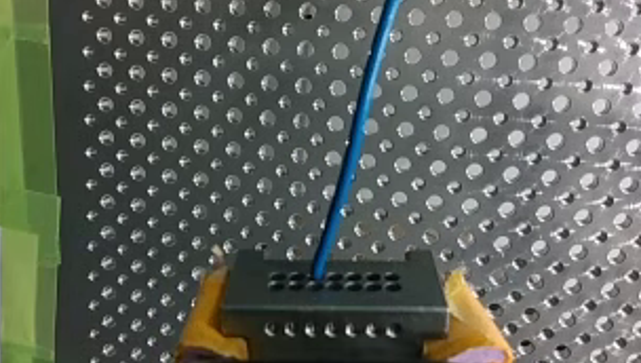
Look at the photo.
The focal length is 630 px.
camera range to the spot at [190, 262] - 39.5 centimeters
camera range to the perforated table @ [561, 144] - 34.3 centimeters
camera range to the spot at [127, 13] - 37.2 centimeters
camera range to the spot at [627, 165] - 34.0 centimeters
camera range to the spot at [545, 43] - 33.5 centimeters
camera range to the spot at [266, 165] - 37.4 centimeters
